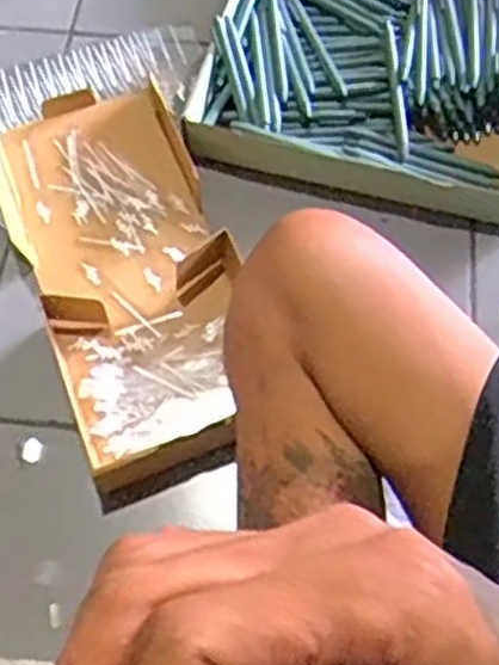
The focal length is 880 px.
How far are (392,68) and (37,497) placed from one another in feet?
1.542

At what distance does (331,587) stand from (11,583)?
0.532 meters

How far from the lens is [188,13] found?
0.841 metres

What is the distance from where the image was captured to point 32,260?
74.8cm

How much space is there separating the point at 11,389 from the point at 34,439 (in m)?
0.053

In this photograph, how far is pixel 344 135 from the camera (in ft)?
2.522

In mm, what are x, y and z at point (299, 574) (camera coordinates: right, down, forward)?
(10, 49, 181)

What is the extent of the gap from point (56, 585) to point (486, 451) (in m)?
0.327

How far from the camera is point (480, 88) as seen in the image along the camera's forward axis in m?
0.750

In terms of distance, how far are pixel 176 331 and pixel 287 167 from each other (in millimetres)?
173

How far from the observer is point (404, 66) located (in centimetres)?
77.5

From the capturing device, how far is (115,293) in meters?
0.739

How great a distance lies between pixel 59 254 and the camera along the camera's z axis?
752 millimetres

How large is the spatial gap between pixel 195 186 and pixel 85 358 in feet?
0.588

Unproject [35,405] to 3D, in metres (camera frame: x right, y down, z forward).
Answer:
(-0.166, 0.056, 0.697)

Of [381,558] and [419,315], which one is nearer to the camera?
[381,558]

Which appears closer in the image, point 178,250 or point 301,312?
point 301,312

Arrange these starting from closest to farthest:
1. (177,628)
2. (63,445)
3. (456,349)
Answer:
(177,628), (456,349), (63,445)

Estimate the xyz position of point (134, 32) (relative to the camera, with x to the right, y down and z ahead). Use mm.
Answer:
(-113, -293, 849)

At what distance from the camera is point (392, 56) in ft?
2.550

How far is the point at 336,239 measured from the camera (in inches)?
21.77

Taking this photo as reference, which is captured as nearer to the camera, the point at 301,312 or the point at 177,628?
the point at 177,628

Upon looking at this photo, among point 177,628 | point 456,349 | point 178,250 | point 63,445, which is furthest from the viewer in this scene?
point 178,250
